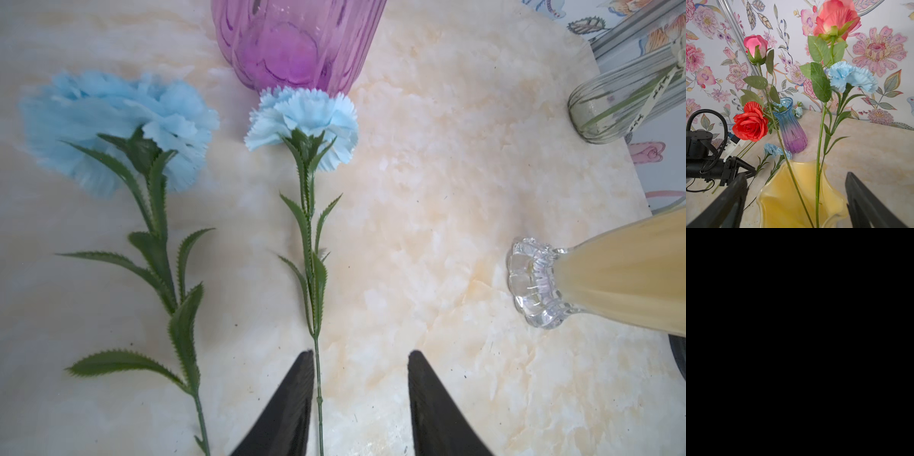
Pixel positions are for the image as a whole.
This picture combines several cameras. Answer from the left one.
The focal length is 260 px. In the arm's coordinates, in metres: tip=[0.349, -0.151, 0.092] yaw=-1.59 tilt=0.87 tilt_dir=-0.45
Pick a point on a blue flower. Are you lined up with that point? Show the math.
Blue flower: pixel (114, 126)
Going straight down, the gripper lands at: (304, 341)
Offset right in the image ≈ -0.102 m
Offset up in the image ≈ 0.090 m
Image right, in the arm's axes = (cos(yaw), sin(yaw)) = (cos(-1.59), sin(-1.59)) = (-0.019, -1.000)
Image up, in the arm's axes = (-sin(yaw), cos(yaw)) = (1.000, -0.019)
Move = offset right × image right + offset up × image up = -0.102 × (-0.019, -1.000) + 0.090 × (1.000, -0.019) = (0.092, 0.100) m
Target = tip + move = (0.349, -0.151) + (0.092, 0.100) = (0.441, -0.051) m
Length of the move = √(0.092² + 0.100²) = 0.136 m
Lined up (within 0.02 m)? 0.136 ≥ 0.02, so no
